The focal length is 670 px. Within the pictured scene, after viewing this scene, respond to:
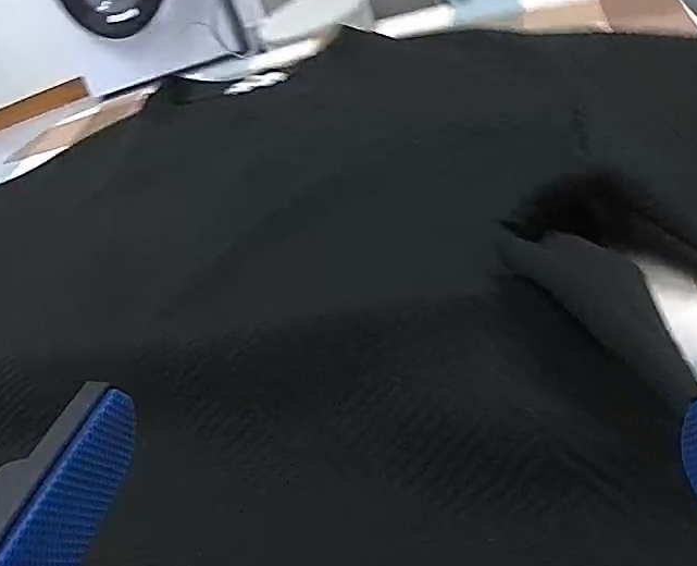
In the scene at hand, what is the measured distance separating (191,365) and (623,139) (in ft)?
0.82

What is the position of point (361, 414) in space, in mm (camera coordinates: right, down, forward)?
(5, 49, 249)

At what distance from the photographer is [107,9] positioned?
2.53 meters

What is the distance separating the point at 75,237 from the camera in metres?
0.49

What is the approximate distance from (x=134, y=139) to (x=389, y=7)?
166.5cm

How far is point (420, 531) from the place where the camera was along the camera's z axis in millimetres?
214

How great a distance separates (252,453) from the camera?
26.2cm

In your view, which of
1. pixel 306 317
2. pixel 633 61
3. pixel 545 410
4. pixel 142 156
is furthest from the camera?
pixel 142 156

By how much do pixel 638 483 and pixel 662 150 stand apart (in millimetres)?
195

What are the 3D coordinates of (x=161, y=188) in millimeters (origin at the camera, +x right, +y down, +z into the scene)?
(-142, -69, 490)

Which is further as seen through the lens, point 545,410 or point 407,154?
point 407,154

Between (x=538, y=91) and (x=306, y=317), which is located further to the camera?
(x=538, y=91)

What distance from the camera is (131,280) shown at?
0.42 meters

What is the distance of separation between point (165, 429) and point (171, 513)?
0.04 meters

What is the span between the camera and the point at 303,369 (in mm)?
271

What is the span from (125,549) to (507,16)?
520mm

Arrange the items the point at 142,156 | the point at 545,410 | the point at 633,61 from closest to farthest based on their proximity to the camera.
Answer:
the point at 545,410
the point at 633,61
the point at 142,156

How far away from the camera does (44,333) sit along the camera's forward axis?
41.6cm

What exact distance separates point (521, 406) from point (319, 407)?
0.08m

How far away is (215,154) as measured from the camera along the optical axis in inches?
19.70

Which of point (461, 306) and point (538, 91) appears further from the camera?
point (538, 91)

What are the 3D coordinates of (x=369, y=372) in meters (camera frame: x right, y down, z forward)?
(0.008, 0.035, 0.257)

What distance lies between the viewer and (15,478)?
0.09m
